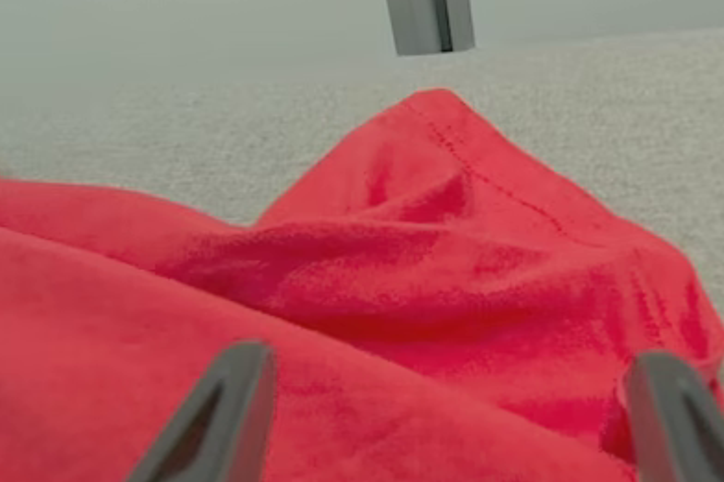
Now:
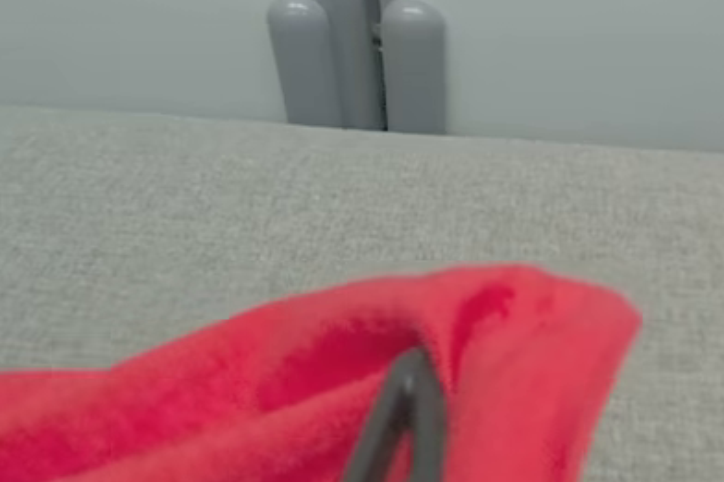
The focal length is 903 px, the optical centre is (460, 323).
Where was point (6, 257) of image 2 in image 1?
[281, 91]
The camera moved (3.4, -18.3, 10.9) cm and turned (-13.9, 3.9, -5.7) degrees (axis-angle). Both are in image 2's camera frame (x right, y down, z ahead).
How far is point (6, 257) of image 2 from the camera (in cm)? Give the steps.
Match in image 1: (281, 91)
Lens distortion: small
Corrected for the turn = (281, 91) rotated by (13.9, -3.9, 5.7) degrees = (233, -192)
Shift in y = -192 - 257 = -449 px
Pixels from centre = -192 - 323 = -515 px
Depth = (focal length * move down - pixels from centre * move ahead) / shift = (903 * (-18.3) - (-515) * 10.9) / (-449) = (-16524.9 - (-5613.5)) / (-449) = -10911.4 / (-449) = 24.3 cm
